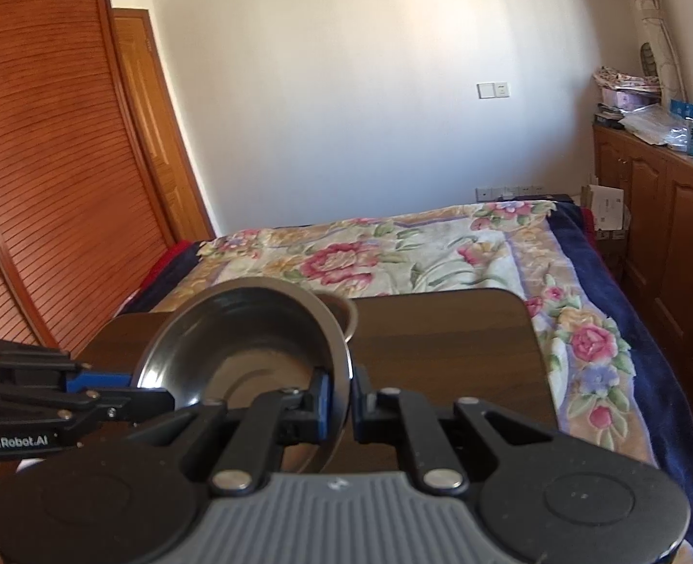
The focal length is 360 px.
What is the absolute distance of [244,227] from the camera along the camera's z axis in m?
2.322

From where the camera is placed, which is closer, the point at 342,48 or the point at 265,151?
the point at 342,48

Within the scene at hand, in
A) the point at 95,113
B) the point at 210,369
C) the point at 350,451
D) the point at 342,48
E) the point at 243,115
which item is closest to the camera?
the point at 210,369

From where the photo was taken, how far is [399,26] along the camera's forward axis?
1484 mm

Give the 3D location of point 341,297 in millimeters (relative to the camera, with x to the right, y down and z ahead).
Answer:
(-5, 15, 366)

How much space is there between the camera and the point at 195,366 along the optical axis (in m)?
0.173

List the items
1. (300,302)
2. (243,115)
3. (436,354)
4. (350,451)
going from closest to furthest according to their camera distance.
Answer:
(300,302) → (350,451) → (436,354) → (243,115)

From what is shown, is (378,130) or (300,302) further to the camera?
(378,130)

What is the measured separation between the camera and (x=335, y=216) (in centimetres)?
213.8

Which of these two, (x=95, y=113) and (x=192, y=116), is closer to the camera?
(x=95, y=113)

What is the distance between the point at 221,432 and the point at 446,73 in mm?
1940

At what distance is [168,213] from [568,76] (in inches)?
80.44

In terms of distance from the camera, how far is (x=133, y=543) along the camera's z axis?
35 millimetres

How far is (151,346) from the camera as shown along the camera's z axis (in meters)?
0.165

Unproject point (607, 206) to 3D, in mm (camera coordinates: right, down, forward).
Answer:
(1283, -379, 1382)

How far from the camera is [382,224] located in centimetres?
128.0

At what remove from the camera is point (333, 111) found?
1808 mm

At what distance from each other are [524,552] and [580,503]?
0.58 inches

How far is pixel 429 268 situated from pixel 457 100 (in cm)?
118.5

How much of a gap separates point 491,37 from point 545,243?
1239 millimetres

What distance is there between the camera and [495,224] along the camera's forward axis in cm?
108.7

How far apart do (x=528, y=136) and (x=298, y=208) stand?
1419mm

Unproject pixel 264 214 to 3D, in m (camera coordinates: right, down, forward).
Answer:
(-0.527, -0.437, 2.240)
